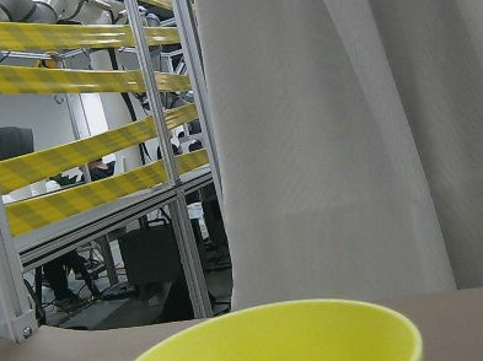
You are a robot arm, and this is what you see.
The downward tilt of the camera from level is 5°.
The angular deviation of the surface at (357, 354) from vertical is 0°.
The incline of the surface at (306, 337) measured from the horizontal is 84°.
